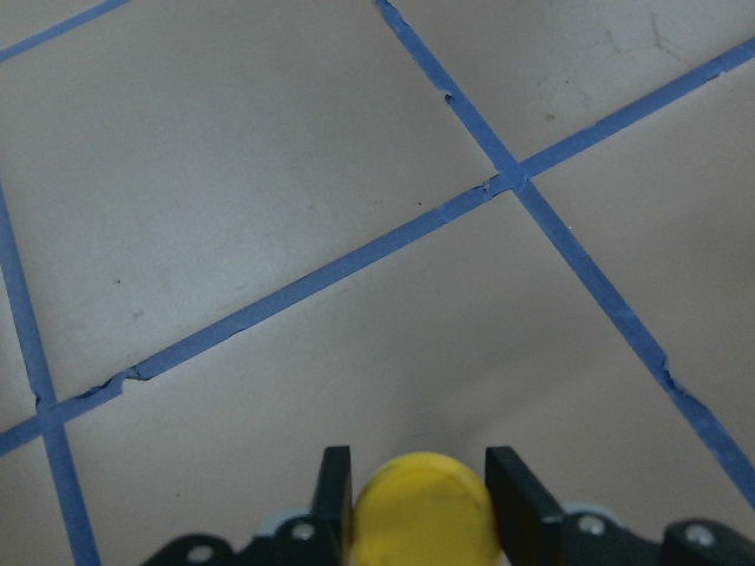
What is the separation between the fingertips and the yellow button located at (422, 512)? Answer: Roughly 2.3 centimeters.
